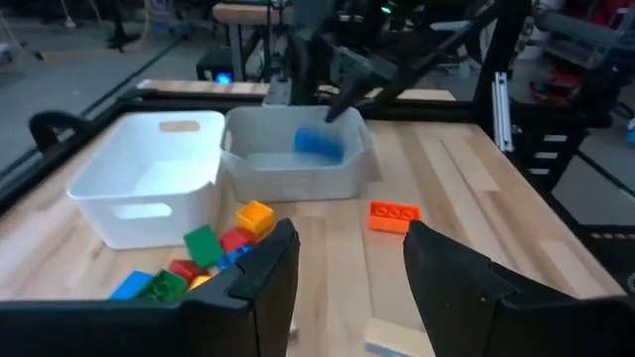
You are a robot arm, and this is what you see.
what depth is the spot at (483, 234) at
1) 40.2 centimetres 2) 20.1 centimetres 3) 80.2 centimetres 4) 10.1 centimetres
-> 1
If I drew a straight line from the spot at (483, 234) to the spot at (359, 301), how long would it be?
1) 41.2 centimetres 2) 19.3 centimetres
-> 2
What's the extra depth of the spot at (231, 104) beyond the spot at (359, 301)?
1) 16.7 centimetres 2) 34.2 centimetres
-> 2
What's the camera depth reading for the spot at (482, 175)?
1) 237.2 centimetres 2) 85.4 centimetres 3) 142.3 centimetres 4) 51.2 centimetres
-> 4
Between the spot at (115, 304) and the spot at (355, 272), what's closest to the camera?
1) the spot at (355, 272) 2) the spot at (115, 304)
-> 2
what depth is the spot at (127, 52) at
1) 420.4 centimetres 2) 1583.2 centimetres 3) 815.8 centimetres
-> 1
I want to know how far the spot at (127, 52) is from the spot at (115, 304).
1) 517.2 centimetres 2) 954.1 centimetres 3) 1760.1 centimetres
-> 1
